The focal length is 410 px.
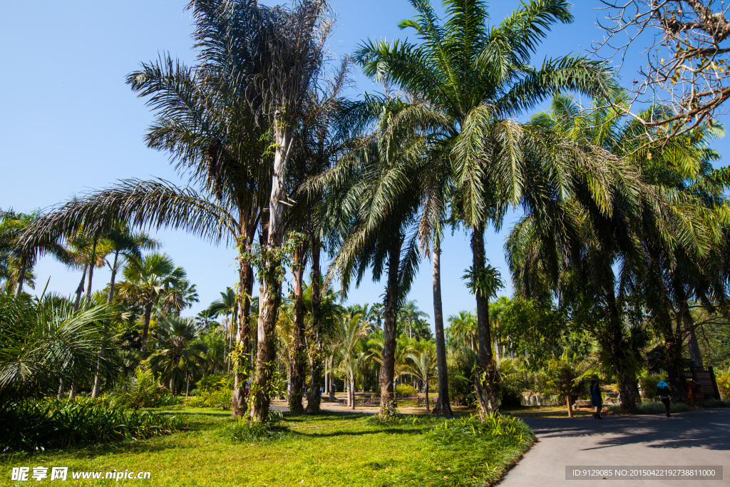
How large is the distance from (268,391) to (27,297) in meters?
5.11

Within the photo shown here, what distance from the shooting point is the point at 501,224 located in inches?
583

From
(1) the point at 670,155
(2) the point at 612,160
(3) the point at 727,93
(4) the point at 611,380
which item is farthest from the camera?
(4) the point at 611,380

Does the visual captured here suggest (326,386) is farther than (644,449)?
Yes

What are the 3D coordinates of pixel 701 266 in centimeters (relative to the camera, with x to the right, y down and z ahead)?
(1176, 80, 1434)

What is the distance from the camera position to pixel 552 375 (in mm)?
21797

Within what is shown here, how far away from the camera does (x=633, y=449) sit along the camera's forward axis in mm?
7488

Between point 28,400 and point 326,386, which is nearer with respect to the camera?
point 28,400

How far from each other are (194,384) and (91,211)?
2851 cm

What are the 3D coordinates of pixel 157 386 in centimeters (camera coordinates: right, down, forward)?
(-715, 492, 1414)

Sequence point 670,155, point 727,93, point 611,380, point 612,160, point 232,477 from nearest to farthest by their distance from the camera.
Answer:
point 727,93, point 232,477, point 612,160, point 670,155, point 611,380

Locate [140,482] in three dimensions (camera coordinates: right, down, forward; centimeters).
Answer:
(-293, 312, 535)

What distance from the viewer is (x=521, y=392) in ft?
78.6

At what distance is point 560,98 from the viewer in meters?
16.5

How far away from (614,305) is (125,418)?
646 inches

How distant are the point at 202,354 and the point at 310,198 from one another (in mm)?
25862

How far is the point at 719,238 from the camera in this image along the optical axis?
13703 millimetres

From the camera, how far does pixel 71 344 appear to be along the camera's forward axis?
7277 millimetres

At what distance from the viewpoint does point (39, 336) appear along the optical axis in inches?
285

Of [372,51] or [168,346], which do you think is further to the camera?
[168,346]

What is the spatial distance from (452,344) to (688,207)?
2327 centimetres

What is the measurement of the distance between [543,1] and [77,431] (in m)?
14.2

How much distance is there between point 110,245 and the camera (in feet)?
71.4
